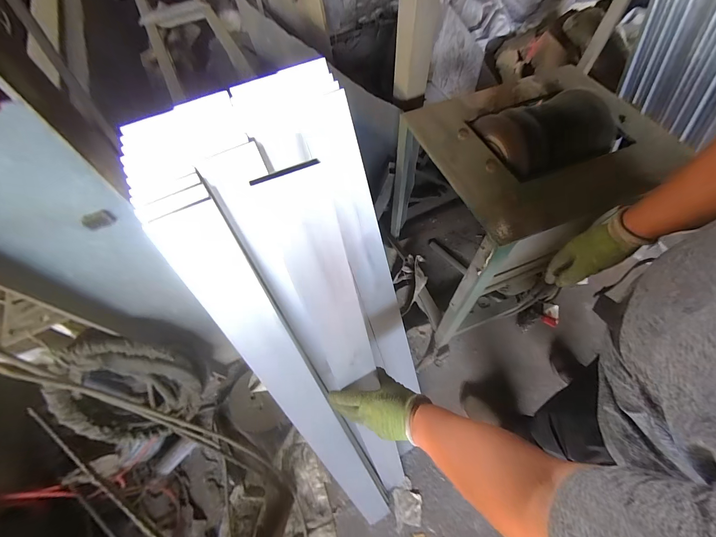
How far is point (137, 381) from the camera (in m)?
0.730
